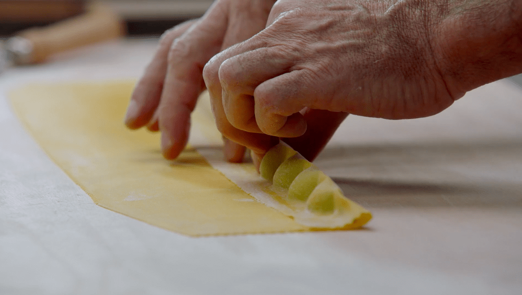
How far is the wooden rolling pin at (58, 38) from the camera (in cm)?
239.5
